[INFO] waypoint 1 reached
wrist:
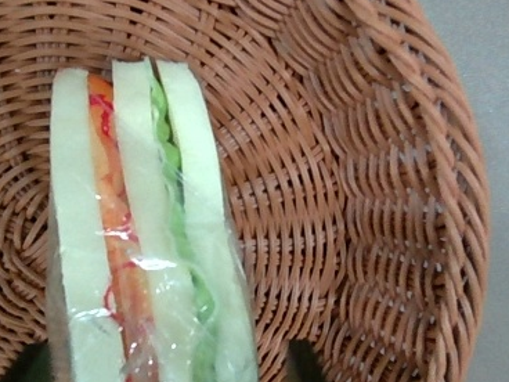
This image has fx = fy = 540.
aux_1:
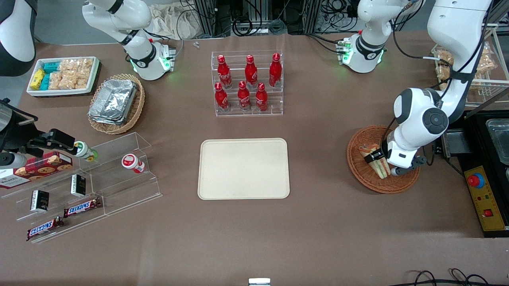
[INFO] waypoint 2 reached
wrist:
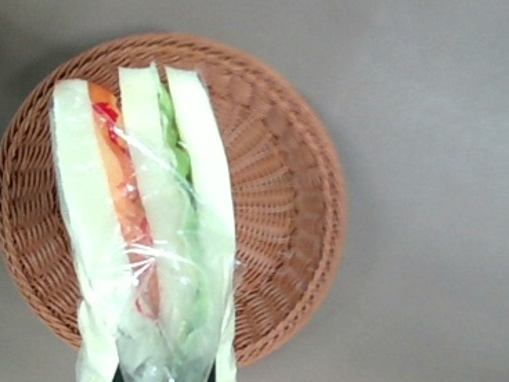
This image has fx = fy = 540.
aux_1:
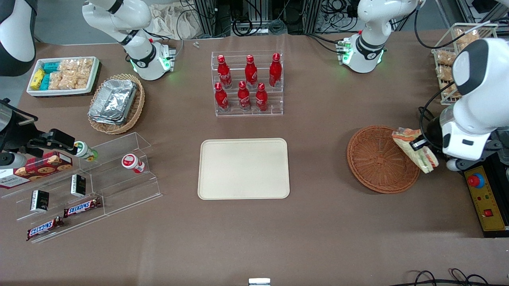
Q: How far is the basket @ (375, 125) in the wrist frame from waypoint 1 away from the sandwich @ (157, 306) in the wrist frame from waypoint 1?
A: The real-world distance between the basket @ (375, 125) in the wrist frame from waypoint 1 and the sandwich @ (157, 306) in the wrist frame from waypoint 1 is approximately 0.097 meters.
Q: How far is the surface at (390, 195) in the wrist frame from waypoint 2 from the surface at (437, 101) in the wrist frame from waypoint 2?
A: The surface at (390, 195) in the wrist frame from waypoint 2 and the surface at (437, 101) in the wrist frame from waypoint 2 are 0.091 meters apart.
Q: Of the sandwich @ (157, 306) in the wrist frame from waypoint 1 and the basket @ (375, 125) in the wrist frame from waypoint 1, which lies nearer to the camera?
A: Between the sandwich @ (157, 306) in the wrist frame from waypoint 1 and the basket @ (375, 125) in the wrist frame from waypoint 1, the lens is nearest to the sandwich.
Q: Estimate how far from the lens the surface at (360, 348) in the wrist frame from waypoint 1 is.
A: The surface at (360, 348) in the wrist frame from waypoint 1 has a depth from the camera of 0.214 meters.
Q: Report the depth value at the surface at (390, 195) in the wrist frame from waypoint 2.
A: The surface at (390, 195) in the wrist frame from waypoint 2 appears at a camera distance of 0.487 meters.
